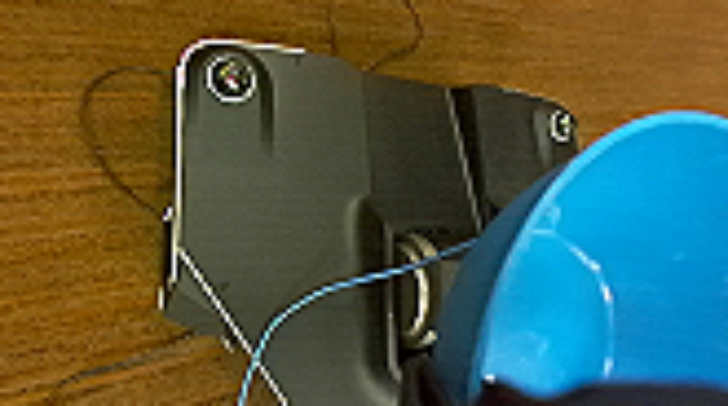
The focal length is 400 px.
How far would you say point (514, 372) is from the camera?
0.169 metres

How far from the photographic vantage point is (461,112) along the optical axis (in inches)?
24.93

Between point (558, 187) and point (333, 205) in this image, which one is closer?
point (558, 187)

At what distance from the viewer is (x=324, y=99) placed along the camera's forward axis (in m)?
0.503

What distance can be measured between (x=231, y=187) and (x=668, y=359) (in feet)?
1.277

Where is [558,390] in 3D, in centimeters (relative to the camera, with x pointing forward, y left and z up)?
(17.2, -8.4, -8.1)

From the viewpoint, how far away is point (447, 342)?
139 millimetres

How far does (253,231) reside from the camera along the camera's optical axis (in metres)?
0.431

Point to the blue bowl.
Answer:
(624, 262)

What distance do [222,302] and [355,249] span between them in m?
0.153

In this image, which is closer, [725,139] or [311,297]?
[725,139]

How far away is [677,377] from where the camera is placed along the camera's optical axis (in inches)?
6.42

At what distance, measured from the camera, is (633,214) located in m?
0.162

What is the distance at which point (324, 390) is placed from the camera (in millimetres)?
418

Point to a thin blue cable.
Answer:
(328, 289)

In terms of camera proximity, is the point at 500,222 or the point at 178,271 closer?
the point at 500,222

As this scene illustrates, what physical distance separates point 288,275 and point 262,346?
0.075 m

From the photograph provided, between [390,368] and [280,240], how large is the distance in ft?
0.598

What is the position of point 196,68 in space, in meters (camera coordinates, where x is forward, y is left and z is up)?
(0.438, 0.183, 0.147)
